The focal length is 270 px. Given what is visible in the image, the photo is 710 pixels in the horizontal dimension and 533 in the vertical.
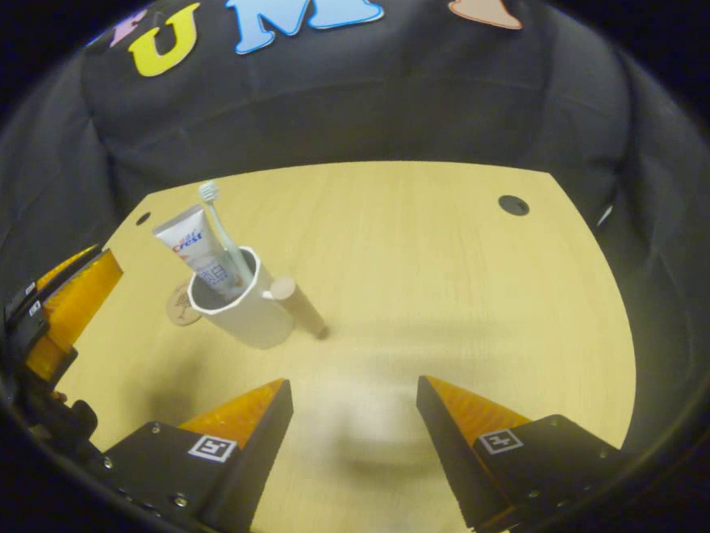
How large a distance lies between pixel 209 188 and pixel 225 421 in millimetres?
206

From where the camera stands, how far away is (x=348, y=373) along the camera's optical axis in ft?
0.772

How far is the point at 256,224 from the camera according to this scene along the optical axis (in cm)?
42.6

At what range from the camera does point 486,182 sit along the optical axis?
41.8 cm

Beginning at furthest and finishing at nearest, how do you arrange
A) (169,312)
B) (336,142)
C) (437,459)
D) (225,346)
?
(336,142) → (169,312) → (225,346) → (437,459)

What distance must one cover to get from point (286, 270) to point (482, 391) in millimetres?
289

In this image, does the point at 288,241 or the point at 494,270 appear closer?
the point at 494,270

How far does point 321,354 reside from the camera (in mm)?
254

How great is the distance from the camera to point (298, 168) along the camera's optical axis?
555mm

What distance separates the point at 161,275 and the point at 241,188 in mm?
288

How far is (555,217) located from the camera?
33.5 cm

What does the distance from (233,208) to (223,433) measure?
497 millimetres

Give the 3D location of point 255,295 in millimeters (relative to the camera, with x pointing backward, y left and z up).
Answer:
(-203, 83, -27)

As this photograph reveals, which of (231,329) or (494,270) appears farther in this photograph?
(494,270)

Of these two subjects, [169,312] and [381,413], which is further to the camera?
[169,312]

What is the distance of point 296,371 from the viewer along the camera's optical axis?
0.243m

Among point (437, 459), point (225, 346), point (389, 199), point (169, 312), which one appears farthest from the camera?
point (389, 199)

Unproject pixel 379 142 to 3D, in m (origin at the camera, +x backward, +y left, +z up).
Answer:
(-0.502, -0.054, 0.306)

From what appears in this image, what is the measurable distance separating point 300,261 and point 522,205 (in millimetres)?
378

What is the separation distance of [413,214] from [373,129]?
26.4 centimetres

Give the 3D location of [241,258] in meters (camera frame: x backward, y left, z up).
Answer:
(-0.231, 0.108, 0.010)

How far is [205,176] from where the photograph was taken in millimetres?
613

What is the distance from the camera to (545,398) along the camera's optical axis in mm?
173
